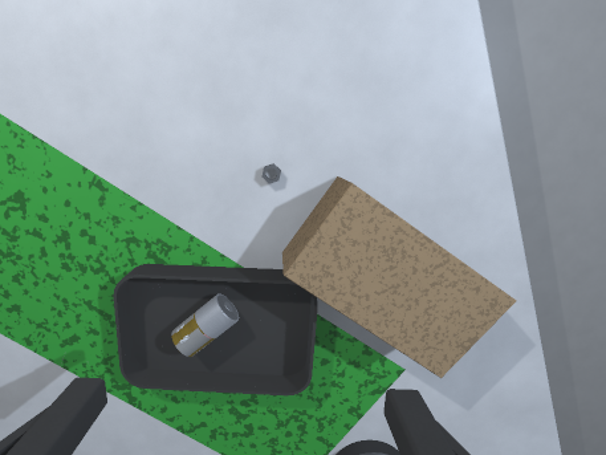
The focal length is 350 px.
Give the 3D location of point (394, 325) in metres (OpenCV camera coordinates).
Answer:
(0.075, 0.083, 0.297)

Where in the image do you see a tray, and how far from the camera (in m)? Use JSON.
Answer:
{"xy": [235, 356], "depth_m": 0.362}

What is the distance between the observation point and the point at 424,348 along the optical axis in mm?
304

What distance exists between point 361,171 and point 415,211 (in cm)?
6.5

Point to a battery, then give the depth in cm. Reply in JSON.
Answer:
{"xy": [204, 325], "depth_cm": 31.7}

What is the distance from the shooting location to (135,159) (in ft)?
1.027

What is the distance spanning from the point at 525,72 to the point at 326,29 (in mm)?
900

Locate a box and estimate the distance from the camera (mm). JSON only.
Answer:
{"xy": [391, 279], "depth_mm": 288}

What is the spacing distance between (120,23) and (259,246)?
227 millimetres

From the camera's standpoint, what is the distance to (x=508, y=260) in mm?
364

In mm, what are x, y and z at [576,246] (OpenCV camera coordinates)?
(781, 59, 1105)

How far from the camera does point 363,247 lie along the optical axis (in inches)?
11.03

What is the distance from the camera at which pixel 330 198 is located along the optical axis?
0.301m

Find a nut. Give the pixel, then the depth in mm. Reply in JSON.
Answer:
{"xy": [267, 178], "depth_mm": 319}

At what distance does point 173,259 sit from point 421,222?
0.245 metres

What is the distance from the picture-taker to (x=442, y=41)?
0.315 meters

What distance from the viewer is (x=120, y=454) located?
384 mm

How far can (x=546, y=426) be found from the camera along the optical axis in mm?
414
